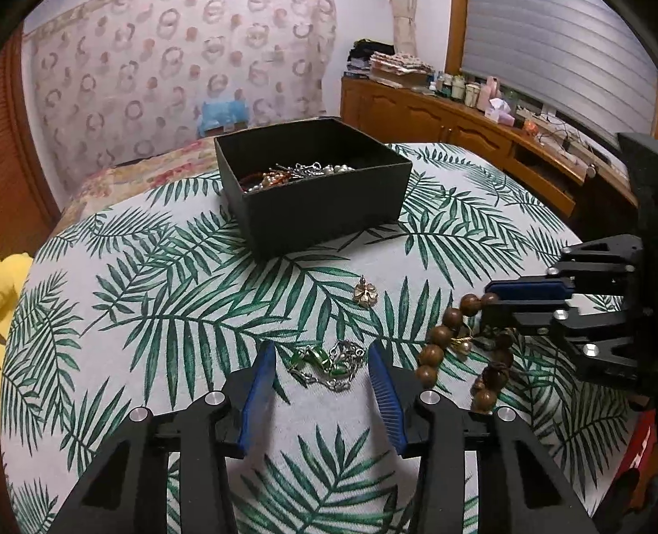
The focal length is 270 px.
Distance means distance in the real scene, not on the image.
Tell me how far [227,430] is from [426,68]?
1.988m

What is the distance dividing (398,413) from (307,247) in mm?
141

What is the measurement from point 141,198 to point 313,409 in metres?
0.291

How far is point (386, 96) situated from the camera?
1.503m

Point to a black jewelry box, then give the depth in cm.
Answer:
(315, 191), 16.0 cm

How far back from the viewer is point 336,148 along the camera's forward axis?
0.266m

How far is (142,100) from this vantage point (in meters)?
1.220

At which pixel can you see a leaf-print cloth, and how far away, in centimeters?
(151, 298), 15.4 centimeters

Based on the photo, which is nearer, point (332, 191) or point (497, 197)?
point (332, 191)

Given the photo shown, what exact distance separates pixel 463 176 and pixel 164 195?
0.370 metres

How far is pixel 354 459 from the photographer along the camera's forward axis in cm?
10.0

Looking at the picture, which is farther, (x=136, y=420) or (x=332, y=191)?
(x=332, y=191)

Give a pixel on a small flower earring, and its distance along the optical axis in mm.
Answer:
[365, 292], 166 mm

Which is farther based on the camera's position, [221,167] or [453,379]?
[221,167]

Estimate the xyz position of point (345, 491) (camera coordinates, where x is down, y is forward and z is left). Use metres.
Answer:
(0.101, 0.088, -0.008)

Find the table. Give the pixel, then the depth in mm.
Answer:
(338, 448), 103 mm

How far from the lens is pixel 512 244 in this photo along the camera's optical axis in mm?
219

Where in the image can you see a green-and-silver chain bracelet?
(328,367)

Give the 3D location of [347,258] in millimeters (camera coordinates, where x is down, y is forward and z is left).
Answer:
(-6, 190, -14)

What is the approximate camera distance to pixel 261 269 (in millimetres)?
178

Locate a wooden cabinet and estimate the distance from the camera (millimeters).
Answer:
[474,122], 1041 millimeters

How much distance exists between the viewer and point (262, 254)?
17.6 cm

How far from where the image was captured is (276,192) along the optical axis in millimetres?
147
